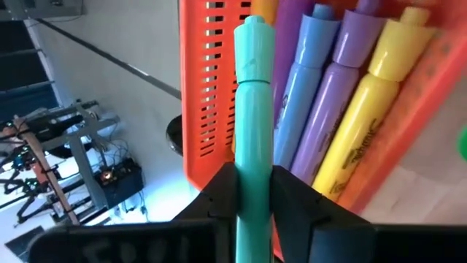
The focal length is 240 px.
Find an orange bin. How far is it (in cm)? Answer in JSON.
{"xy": [211, 18], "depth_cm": 12.7}
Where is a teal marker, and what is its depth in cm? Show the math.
Pixel: (253, 33)
Edge pixels: (236, 139), (272, 139)
Apparent span = 272 - 236 = 36 px
True span ≈ 1.5 cm
Depth = focal length · true span / apparent span = 240 · 1.5 / 36 = 10.0 cm
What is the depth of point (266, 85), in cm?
9.6
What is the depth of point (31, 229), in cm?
278.7
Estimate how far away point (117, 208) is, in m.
3.74
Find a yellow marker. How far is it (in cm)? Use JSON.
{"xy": [404, 39], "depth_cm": 9.5}
